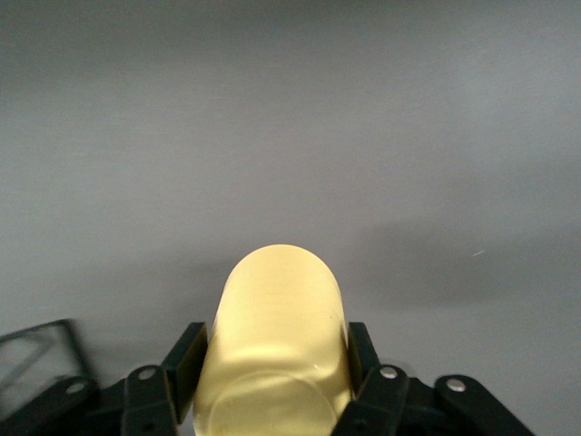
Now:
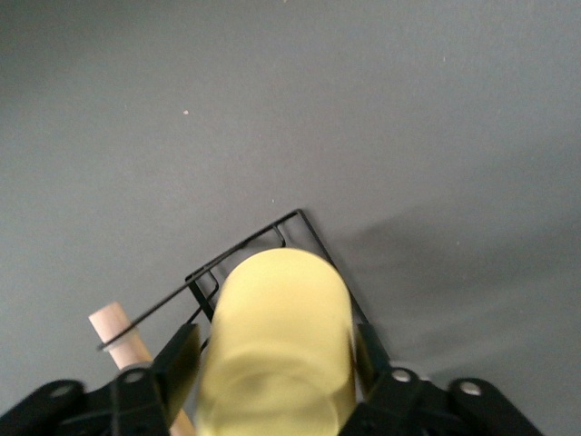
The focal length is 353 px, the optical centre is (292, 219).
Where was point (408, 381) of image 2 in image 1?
on the gripper
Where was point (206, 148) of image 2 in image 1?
out of view
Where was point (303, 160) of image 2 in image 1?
[66, 286]
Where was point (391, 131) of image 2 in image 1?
[139, 285]
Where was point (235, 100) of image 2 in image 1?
[15, 221]
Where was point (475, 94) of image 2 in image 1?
[204, 278]
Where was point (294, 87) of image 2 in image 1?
[67, 228]
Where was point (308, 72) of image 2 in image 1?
[80, 220]
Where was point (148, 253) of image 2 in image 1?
out of view
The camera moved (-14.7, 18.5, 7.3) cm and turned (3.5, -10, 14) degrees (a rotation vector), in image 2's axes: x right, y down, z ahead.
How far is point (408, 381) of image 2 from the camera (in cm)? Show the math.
Same point in image 1: it moves with the camera, so can't triangulate
Depth ≈ 10.8 cm
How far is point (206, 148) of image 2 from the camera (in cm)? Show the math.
Same point in image 1: out of view, so can't triangulate
Depth ≈ 31.5 cm
